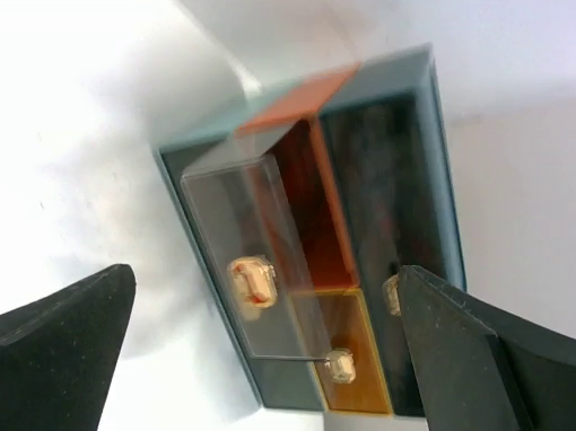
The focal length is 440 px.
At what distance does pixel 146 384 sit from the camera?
0.350 m

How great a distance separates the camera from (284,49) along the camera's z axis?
1.842ft

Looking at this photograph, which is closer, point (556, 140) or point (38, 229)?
point (38, 229)

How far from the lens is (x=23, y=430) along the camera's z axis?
0.086 meters

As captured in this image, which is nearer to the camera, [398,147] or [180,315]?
[398,147]

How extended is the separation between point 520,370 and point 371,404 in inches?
16.78

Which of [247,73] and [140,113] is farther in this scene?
[247,73]

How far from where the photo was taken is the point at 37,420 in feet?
0.300

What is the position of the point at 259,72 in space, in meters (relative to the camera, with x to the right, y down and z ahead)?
(-0.040, -0.195, 0.606)

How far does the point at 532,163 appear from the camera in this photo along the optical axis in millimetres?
749

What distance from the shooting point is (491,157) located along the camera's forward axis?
0.771 m

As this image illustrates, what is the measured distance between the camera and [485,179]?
76.6 cm

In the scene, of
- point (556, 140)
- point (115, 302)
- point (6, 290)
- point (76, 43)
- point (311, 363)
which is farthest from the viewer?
point (556, 140)

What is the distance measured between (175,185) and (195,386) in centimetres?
18.9

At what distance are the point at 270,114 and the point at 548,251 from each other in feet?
1.840

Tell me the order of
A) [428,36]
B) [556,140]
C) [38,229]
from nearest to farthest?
[38,229], [428,36], [556,140]

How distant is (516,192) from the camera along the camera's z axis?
0.747 m

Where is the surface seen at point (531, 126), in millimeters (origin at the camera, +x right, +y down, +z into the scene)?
(418, -152, 762)

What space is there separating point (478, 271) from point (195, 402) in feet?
1.752

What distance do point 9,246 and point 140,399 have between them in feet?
0.516

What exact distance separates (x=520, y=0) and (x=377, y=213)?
36.5 centimetres

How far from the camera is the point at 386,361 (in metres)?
0.429

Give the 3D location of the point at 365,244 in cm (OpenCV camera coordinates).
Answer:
(6.6, 2.5, 38.1)
